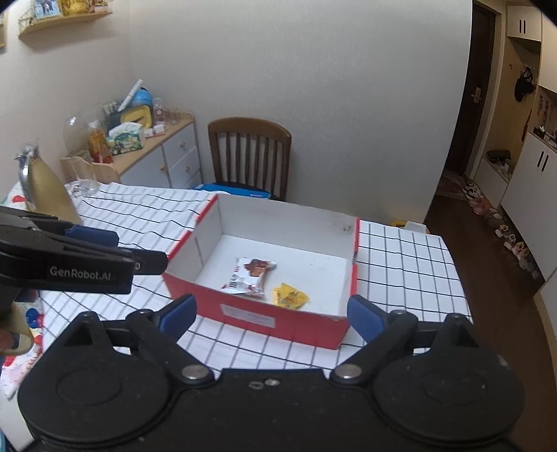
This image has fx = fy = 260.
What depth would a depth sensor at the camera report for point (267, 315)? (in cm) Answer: 32.6
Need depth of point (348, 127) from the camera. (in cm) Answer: 104.3
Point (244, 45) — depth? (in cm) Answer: 87.9
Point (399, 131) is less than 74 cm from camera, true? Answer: No
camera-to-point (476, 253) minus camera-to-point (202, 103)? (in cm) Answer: 40.6
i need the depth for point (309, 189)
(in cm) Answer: 130.7
